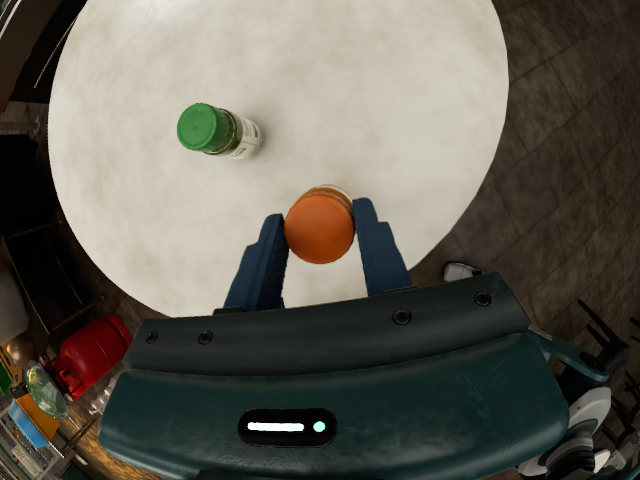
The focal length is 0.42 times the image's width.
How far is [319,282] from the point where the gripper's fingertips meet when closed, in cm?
16.5

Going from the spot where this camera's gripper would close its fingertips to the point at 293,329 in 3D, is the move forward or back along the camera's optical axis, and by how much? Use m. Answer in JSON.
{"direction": "back", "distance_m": 0.091}

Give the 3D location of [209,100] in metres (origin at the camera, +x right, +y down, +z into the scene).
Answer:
(-0.130, -0.164, 0.267)

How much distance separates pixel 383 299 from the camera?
0.064m

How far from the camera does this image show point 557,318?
104.0 cm

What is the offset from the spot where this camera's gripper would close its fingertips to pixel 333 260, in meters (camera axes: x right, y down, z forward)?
(0.007, 0.022, -0.010)

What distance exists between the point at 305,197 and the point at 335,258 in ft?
0.117

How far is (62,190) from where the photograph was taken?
1.051 feet

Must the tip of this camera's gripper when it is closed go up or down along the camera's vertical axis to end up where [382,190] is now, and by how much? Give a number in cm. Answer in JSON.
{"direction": "up", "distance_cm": 4.1}

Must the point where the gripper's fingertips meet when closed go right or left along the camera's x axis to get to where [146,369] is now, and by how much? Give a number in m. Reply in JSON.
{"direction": "left", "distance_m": 0.049}

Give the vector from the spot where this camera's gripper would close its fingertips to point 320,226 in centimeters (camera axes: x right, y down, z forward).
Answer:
(0.0, 0.4, -1.3)

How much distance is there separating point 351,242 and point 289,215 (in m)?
0.035

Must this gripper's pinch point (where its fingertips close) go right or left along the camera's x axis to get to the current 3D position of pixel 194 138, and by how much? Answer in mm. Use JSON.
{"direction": "left", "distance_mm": 95}

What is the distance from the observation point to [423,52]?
0.759 ft

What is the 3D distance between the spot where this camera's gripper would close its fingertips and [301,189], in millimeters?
139

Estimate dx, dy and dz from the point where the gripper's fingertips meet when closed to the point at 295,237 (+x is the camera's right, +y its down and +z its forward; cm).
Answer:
(-1.3, 1.0, -1.1)

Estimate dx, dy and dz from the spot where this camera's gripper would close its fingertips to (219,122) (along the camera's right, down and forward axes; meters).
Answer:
(-0.075, -0.077, 0.025)

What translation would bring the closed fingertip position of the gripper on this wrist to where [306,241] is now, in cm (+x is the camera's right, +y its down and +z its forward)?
(-0.7, 1.2, -1.1)

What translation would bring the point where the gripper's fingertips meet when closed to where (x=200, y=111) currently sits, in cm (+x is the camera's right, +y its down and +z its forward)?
(-9.0, -8.6, 2.1)

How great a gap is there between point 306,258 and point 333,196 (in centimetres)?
3.6
